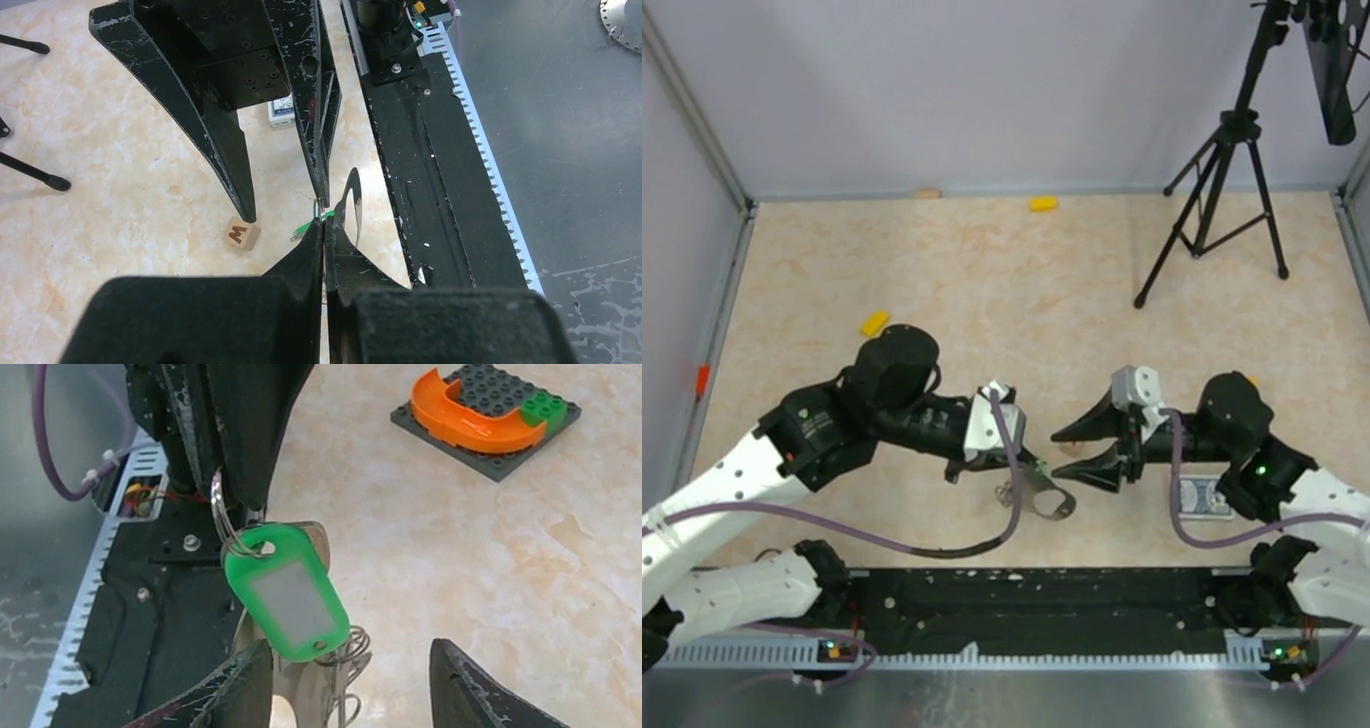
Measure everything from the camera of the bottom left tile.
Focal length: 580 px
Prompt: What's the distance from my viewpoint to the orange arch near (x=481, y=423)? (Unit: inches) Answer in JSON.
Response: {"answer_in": 19.5}

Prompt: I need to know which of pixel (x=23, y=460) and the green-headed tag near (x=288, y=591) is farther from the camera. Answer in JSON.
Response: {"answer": "pixel (x=23, y=460)"}

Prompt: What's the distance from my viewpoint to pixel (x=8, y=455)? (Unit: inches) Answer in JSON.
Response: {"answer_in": 22.1}

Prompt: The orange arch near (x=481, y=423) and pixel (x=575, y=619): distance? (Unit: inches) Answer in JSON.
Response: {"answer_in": 7.7}

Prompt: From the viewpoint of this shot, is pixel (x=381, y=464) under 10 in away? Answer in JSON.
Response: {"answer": false}

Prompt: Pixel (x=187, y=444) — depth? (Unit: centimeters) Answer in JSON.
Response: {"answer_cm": 12.8}

